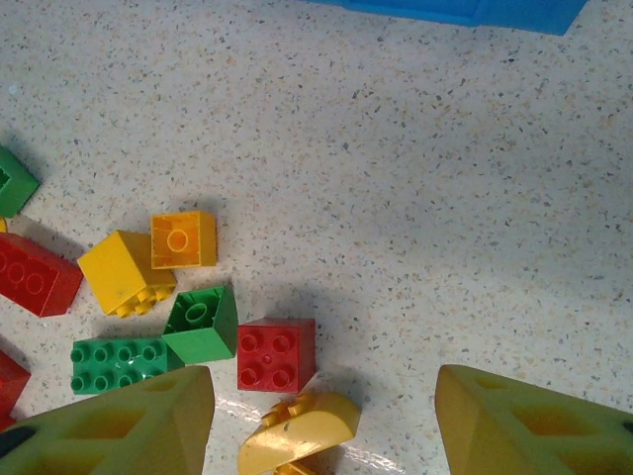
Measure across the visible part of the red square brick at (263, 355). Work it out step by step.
Real span ≈ 4.3 cm
Edges: (236, 355), (315, 355)
Span in the image = 315 - 236 = 79 px
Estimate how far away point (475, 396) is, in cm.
7.2
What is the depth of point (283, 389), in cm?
18.6
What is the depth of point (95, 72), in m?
0.27
